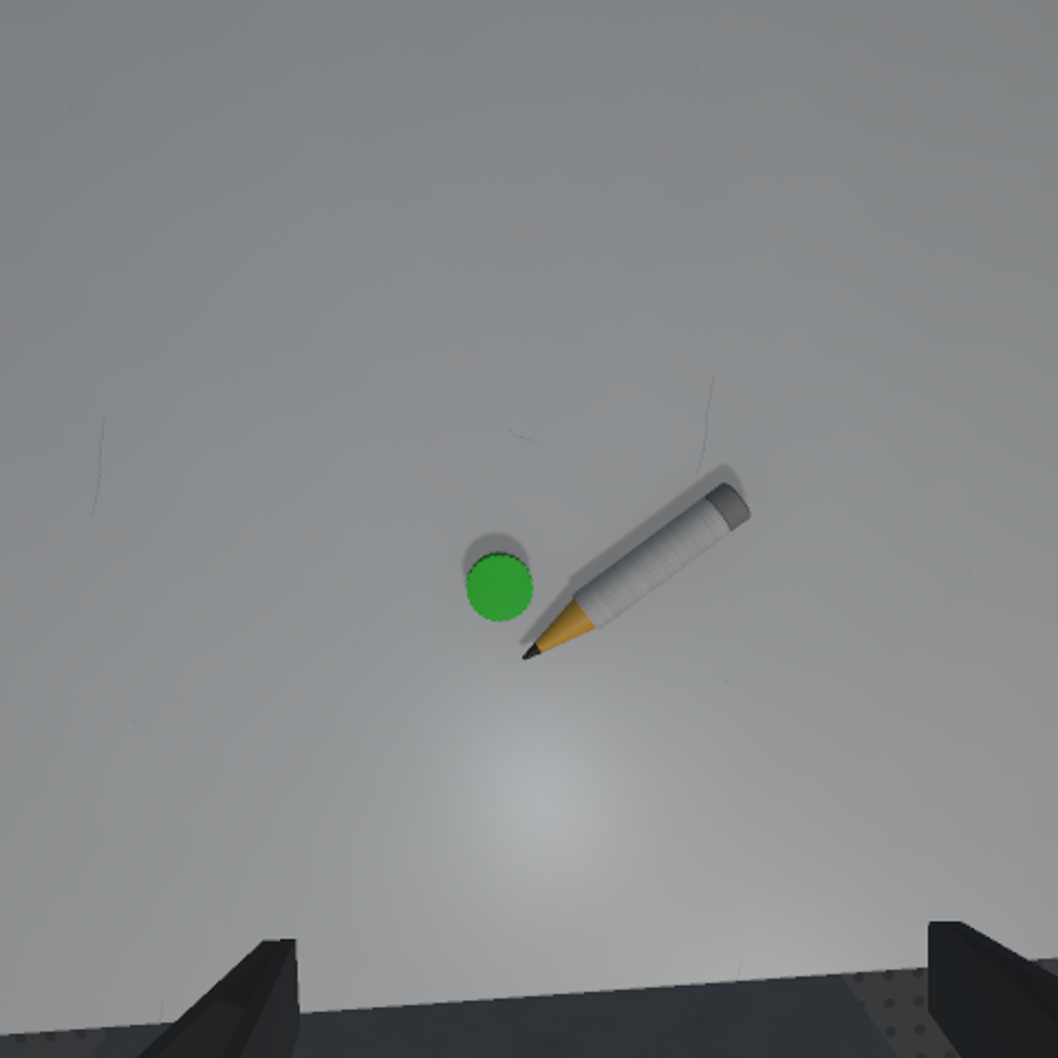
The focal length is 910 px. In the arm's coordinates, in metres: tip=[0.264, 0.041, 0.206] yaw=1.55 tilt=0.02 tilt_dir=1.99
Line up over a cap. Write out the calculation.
Cap: at (499, 587)
Going straight down, the gripper lands at: (514, 590)
Error right in the picture ≈ -0.006 m
Error up in the picture ≈ 0.001 m
Picture right, in the arm's axes = (cos(yaw), sin(yaw)) = (cos(1.55), sin(1.55)) = (0.021, 1.000)
Picture up, in the arm's axes = (-sin(yaw), cos(yaw)) = (-1.000, 0.021)
Move = error right * picture right + error up * picture up = -0.006 * (0.021, 1.000) + 0.001 * (-1.000, 0.021) = (-0.001, -0.006) m
New position = tip + move = (0.264, 0.041) + (-0.001, -0.006) = (0.263, 0.035) m
Distance to move = sqrt((-0.001)^2 + (-0.006)^2) = 0.006 m
Lined up before the move (within 0.02 m)? 0.006 < 0.02, so yes
